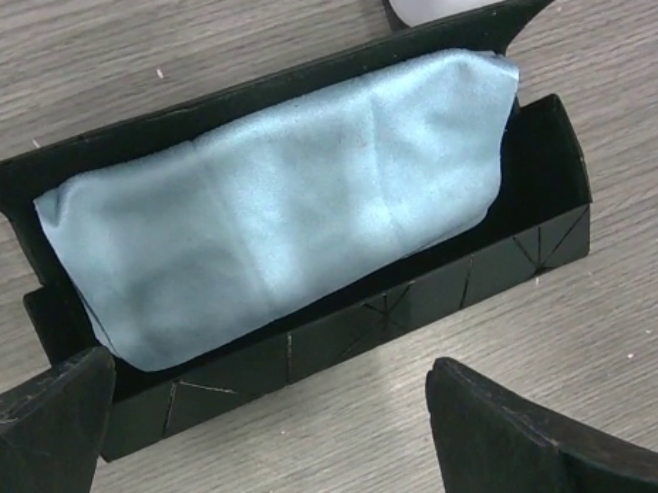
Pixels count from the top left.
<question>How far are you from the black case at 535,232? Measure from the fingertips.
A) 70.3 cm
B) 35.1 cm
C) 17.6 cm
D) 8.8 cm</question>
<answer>D</answer>
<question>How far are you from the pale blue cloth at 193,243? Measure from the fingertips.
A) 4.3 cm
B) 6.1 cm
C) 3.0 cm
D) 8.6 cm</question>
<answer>A</answer>
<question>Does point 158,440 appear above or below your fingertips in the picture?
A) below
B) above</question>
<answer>A</answer>
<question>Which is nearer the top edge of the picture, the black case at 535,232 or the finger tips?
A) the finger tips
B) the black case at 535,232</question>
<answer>B</answer>
